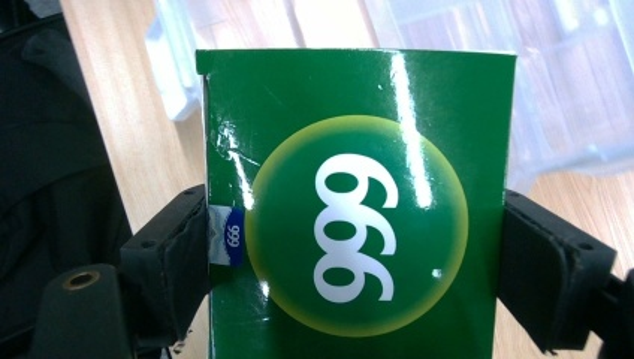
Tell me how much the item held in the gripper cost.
Can't tell its price.
What distance separates the carton at <352, 150> from the camera? Tell me briefly.
77 millimetres.
So which is further, the surface at <624, 252> or the surface at <417, 341>? Tell me briefly.
The surface at <624, 252> is the farther one.
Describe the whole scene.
A glossy green box printed with white digits inside a yellow-edged circle is held between two black gripper jaws. Behind it are clear plastic containers on a light wood-grain surface. Something dark, possibly fabric, is on the left.
